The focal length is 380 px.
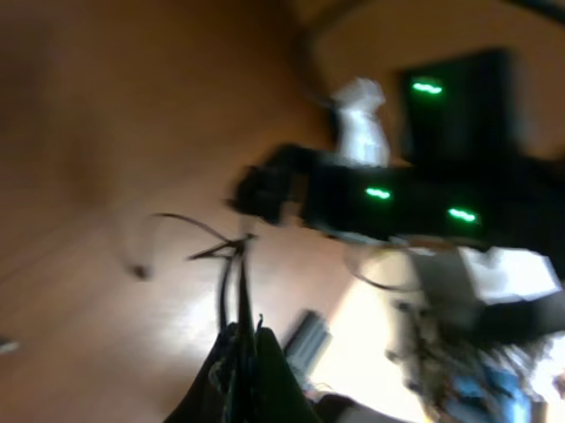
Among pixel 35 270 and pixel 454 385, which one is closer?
pixel 35 270

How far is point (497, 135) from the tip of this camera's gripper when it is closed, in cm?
21.5

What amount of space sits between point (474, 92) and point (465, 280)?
2.863 m

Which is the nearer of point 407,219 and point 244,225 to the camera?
point 407,219

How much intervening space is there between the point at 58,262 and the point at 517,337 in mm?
2351

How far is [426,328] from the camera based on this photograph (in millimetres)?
2877

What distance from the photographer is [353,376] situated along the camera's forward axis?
7.232ft

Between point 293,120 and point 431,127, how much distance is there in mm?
495

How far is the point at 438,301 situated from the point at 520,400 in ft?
3.163

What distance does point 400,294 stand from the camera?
2757 mm

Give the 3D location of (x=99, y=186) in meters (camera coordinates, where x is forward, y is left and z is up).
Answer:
(0.433, 0.215, 0.030)

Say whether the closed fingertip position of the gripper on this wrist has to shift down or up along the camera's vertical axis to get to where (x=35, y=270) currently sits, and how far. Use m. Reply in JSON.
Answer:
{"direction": "down", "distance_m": 0.027}

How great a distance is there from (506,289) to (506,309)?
0.336 m

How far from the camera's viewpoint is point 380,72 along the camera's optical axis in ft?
2.478

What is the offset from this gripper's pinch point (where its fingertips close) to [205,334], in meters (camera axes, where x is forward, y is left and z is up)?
(0.423, 0.099, -0.135)

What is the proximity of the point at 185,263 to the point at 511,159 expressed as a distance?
39.4 cm

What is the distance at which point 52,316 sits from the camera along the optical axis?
378 millimetres

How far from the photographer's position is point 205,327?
51.9 cm

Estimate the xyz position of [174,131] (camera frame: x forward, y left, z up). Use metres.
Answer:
(0.524, 0.151, 0.113)

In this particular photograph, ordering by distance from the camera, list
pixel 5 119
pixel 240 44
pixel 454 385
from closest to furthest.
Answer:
pixel 5 119
pixel 240 44
pixel 454 385

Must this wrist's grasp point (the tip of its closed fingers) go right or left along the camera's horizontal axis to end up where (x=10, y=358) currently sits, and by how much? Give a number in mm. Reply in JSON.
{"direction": "left", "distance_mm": 254}

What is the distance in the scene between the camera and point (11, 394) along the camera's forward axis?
0.343 metres

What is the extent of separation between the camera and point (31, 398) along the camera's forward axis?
355 millimetres

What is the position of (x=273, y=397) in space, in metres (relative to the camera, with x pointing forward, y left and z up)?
(0.062, 0.002, -0.031)

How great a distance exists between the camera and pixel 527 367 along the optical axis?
6.770ft

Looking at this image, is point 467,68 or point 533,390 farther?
point 533,390

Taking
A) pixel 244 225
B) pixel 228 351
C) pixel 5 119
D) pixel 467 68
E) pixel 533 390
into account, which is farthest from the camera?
pixel 533 390
